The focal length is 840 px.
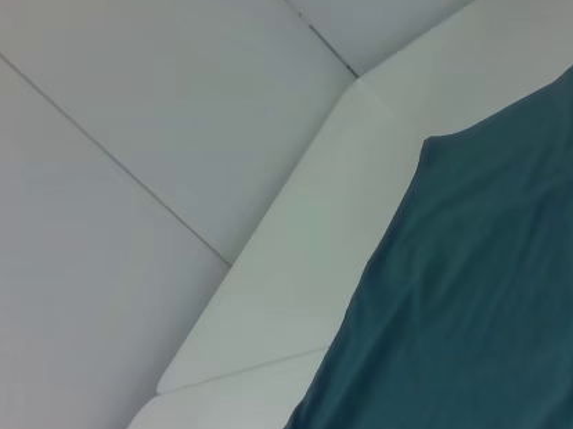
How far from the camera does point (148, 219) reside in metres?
1.043

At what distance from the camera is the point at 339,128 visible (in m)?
1.141

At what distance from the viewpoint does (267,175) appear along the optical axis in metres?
1.158

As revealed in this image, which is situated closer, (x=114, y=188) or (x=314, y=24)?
(x=114, y=188)

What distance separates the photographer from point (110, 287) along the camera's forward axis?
39.32 inches

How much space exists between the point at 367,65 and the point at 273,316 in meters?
0.530

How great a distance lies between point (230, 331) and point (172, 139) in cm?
30.1

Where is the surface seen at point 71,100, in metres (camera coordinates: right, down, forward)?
(-0.260, -0.138, 1.015)

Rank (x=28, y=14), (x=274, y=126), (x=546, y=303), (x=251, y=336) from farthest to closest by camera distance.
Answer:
(x=274, y=126) → (x=28, y=14) → (x=251, y=336) → (x=546, y=303)

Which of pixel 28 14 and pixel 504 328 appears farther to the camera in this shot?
pixel 28 14

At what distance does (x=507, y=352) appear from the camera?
1.629ft

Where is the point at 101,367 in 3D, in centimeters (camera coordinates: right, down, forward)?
(-21.6, 17.9, 97.5)

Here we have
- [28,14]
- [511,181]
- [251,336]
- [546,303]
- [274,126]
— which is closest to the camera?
[546,303]

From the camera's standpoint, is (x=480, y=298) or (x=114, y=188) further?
(x=114, y=188)

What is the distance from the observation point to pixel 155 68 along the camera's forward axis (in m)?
1.089

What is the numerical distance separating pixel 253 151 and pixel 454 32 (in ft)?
1.003

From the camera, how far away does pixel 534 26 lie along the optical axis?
0.849 m

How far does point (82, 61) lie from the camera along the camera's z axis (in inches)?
40.66

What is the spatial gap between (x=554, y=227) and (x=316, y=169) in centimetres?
55.8

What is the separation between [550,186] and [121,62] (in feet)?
2.079

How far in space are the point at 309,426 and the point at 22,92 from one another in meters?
0.581

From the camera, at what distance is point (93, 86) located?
1.035m

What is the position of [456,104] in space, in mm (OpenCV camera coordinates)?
(173, -112, 864)
